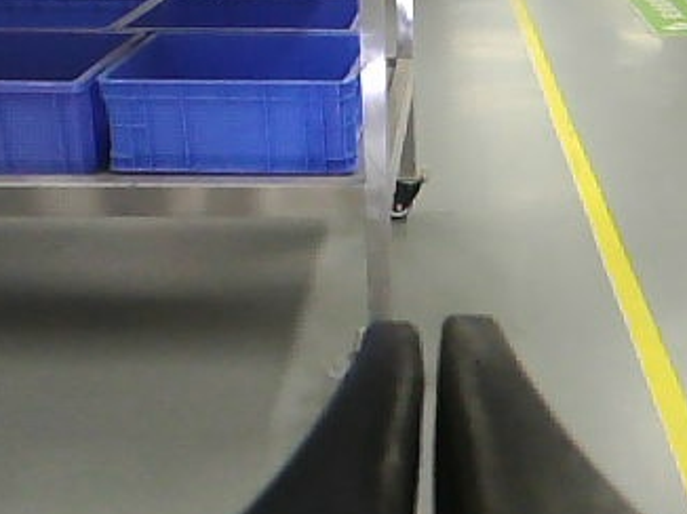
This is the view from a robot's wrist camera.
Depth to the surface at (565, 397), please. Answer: 1.77 m
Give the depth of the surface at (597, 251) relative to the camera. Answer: 2.23 m
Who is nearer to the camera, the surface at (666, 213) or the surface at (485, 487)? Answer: The surface at (485, 487)
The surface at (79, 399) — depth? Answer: 1.84 m
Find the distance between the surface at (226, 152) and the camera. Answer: 1.71 m
